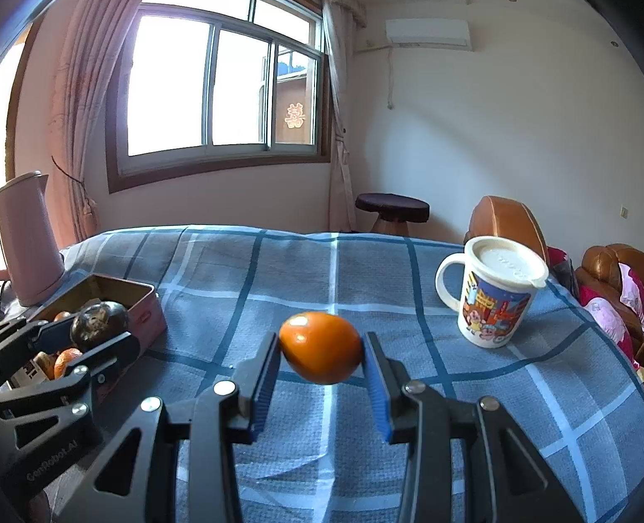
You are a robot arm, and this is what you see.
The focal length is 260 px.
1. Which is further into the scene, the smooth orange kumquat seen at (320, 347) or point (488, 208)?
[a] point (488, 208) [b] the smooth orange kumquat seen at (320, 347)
a
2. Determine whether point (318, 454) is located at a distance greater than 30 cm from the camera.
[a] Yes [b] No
b
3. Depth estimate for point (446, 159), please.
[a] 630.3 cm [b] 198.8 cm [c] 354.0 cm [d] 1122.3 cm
b
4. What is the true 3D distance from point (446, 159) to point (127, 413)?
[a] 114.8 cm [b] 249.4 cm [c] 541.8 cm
b
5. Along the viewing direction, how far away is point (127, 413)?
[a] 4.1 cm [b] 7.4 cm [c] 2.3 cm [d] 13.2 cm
d
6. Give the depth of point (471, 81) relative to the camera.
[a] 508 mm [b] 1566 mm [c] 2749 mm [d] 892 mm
b
